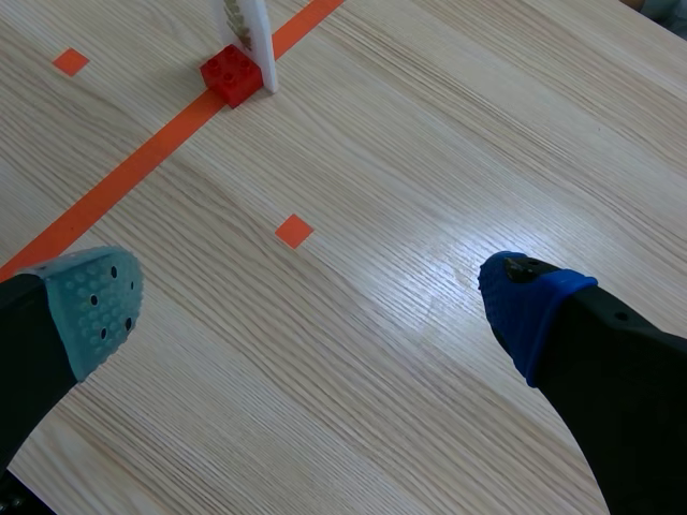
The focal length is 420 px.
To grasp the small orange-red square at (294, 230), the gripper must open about 1.9 centimeters.
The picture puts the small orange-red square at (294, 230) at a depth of 30.0 centimeters.
